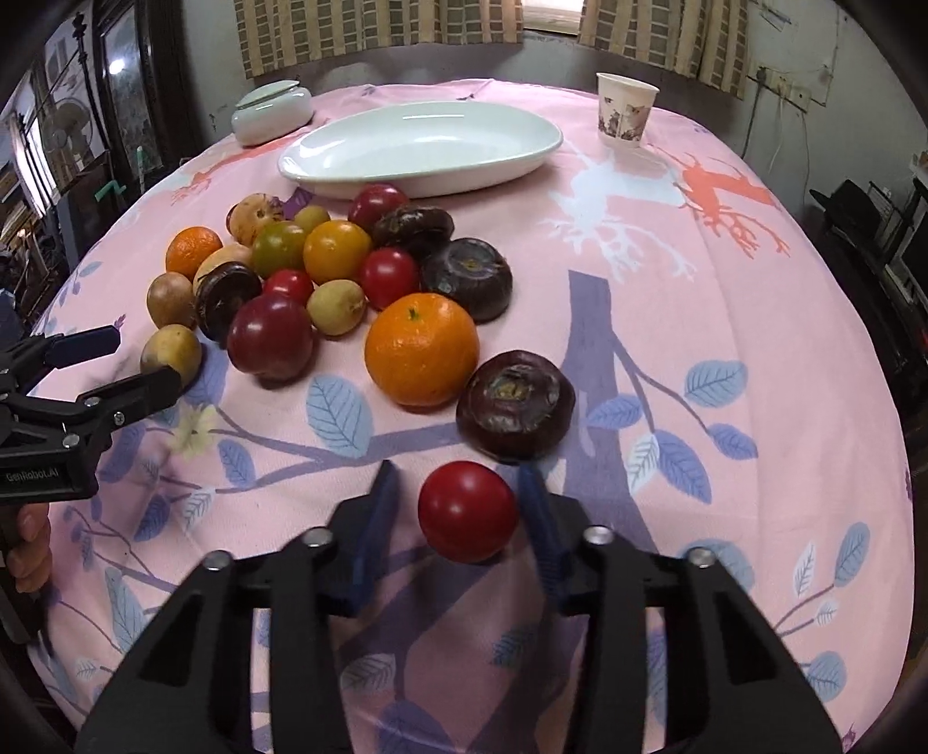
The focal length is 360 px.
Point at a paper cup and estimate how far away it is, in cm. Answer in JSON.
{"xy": [626, 100], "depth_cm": 26.2}
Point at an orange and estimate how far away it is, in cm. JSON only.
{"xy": [423, 344], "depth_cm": 12.4}
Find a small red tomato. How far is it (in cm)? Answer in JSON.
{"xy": [468, 514], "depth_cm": 9.5}
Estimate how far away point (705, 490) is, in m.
0.114
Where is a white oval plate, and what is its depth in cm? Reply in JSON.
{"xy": [427, 148], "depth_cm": 29.3}
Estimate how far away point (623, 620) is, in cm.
5.1
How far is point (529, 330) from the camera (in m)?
0.164
